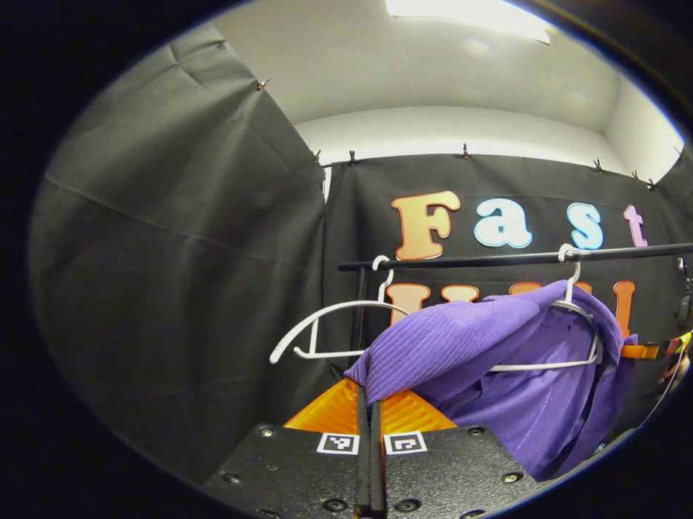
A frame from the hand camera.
pixel [397, 116] range from camera: 1864 mm
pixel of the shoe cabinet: Not in the image
depth to pixel [367, 159]: 1053 mm
black clothes rail in frame: Yes
